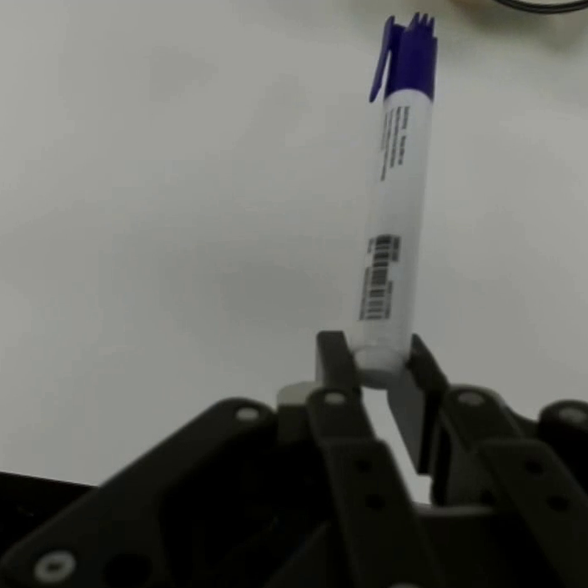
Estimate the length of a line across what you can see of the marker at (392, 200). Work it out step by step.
Real size ≈ 1.4 cm
Edges: (373, 199), (423, 203)
Apparent size = √((423 − 373)² + (203 − 199)²) = 50 px
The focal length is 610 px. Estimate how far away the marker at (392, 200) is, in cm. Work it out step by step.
Distance = focal length × real size ÷ apparent size = 610 × 1.4 ÷ 50 = 17.1 cm
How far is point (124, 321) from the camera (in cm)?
38.8
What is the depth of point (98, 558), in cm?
8.5
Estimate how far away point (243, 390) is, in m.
0.41
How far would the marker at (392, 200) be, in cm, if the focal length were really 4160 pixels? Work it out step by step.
Distance = focal length × real size ÷ apparent size = 4160 × 1.4 ÷ 50 = 116.5 cm
